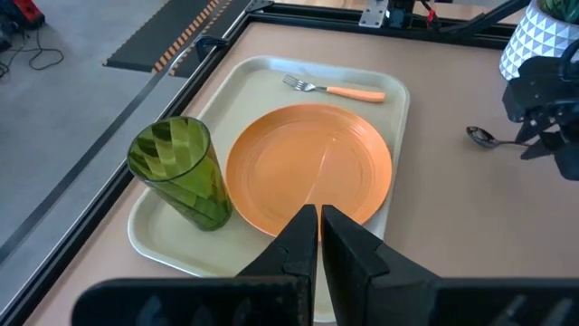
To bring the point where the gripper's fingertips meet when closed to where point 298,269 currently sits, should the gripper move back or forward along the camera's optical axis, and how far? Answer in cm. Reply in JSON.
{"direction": "back", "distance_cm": 4.9}

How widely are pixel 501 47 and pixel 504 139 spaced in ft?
0.835

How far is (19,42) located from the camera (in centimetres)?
273.4

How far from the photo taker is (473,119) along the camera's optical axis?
51.0 centimetres

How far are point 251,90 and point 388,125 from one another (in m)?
0.279

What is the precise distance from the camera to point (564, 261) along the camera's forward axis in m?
0.365

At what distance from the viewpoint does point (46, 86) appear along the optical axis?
2.313 meters

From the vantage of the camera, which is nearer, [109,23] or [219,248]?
[219,248]

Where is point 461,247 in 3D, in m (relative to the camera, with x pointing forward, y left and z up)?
(0.384, -0.224, -0.108)

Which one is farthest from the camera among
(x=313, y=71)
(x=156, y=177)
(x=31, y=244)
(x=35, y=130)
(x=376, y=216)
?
(x=35, y=130)

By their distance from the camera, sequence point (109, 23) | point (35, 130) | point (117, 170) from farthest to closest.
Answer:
point (109, 23), point (35, 130), point (117, 170)

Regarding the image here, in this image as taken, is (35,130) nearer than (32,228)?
No

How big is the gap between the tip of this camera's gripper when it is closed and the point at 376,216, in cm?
31.9

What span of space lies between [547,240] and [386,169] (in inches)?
8.79

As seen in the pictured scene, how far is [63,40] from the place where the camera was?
269.5 cm

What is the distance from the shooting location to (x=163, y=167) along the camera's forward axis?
35.5 cm

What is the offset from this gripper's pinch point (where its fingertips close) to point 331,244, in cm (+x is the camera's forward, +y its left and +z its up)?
(-2.6, -0.1, -0.3)

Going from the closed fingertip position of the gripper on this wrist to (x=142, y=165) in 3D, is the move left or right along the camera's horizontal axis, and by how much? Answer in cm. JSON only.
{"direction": "left", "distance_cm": 17.7}

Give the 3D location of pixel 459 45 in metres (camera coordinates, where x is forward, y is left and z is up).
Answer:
(0.633, -0.364, 0.262)

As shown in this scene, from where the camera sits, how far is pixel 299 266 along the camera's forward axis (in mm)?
62

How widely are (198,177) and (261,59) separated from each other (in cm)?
38.5

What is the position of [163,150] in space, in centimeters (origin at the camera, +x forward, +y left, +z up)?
(35.0, 15.4, 1.8)

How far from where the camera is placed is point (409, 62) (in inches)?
24.16

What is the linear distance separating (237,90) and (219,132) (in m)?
0.113

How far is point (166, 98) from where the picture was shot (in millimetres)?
2069

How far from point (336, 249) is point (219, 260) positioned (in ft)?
1.166

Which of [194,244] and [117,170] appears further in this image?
[117,170]
